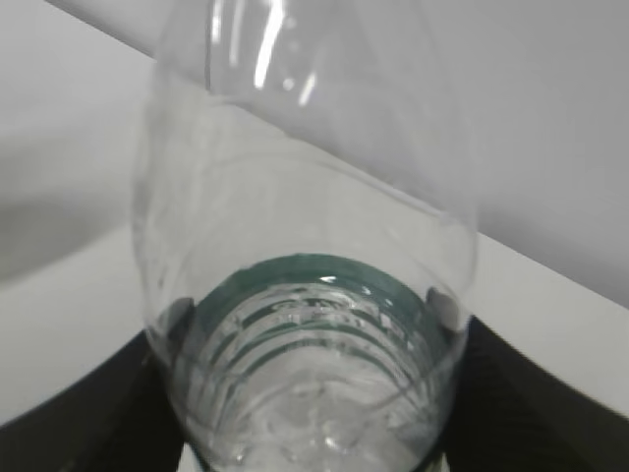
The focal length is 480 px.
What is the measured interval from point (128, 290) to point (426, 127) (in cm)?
21.8

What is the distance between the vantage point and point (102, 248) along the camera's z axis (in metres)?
0.297

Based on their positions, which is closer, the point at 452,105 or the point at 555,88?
the point at 555,88

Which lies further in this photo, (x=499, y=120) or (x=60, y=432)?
(x=499, y=120)

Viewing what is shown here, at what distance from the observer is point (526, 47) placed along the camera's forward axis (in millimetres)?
270

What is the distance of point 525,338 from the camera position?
0.267 meters

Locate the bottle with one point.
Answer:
(306,247)

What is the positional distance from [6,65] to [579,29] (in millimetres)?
474

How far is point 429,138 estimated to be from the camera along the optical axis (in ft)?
1.096

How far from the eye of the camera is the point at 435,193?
1.113 ft

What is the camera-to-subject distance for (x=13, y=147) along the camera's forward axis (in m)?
0.364

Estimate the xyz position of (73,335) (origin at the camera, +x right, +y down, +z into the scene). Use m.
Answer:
(-0.126, 0.061, 0.251)

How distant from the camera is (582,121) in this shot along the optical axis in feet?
0.895

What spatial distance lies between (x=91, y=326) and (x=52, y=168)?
0.490ft

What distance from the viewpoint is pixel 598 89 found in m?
0.260

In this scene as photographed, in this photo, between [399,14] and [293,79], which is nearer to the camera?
[399,14]

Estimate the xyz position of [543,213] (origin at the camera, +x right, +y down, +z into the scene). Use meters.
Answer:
(0.148, -0.003, 0.318)

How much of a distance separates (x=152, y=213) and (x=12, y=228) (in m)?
0.084
